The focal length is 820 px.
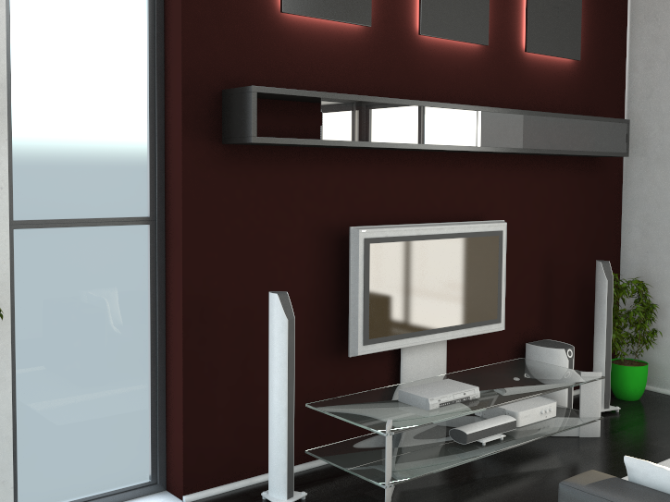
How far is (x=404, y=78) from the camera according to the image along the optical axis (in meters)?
5.39

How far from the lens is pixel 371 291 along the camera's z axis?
16.7 ft

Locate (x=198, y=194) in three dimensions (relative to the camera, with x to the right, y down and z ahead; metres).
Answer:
(-0.75, -0.31, 4.52)

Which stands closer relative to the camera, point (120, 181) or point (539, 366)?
point (120, 181)

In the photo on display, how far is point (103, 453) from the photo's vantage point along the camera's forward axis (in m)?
4.53

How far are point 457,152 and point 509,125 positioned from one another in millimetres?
400

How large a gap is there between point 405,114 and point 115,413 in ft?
7.97

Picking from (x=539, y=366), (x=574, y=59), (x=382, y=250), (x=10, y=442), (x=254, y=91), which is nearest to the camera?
(x=10, y=442)

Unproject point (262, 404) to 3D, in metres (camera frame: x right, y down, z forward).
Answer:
(-0.43, 0.91, 4.89)

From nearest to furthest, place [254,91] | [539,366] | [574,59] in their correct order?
[254,91] → [539,366] → [574,59]

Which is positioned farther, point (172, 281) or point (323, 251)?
point (323, 251)

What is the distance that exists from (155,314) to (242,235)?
658 mm

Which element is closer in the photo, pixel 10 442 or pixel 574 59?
pixel 10 442

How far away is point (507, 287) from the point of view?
6209mm

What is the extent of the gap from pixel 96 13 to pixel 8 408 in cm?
204

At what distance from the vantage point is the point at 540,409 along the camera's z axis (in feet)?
18.4

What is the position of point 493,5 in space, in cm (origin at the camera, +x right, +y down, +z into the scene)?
(115, -179, 588)

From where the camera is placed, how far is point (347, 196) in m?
5.17

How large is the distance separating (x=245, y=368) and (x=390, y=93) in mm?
1995

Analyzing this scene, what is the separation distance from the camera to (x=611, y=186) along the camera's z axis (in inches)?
274

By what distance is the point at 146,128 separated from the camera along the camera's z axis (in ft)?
14.9

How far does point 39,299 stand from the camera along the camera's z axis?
13.9ft

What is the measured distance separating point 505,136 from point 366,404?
2077 mm
